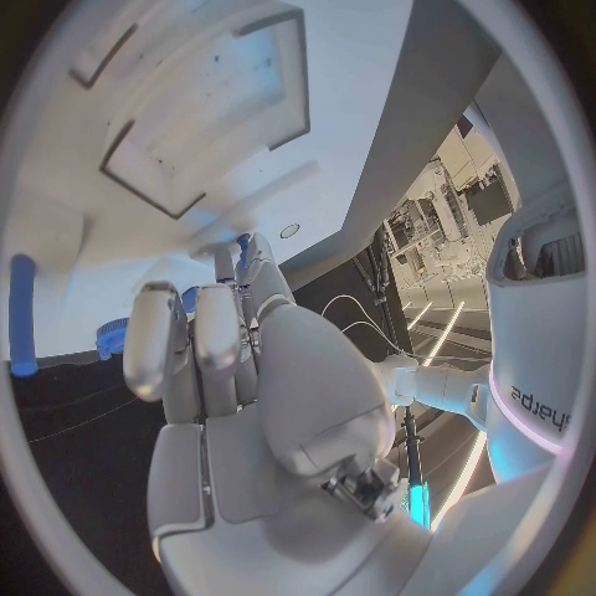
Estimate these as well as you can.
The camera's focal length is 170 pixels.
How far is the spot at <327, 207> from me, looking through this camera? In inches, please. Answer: ~6.7 in
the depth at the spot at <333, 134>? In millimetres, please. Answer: ~83 mm
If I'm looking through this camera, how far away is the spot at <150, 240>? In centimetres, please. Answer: ~8.2 cm
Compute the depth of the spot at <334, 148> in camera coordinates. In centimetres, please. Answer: ~9.5 cm
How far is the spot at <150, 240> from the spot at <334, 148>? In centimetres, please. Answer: ~13.1 cm
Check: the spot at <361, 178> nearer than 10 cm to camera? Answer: nope
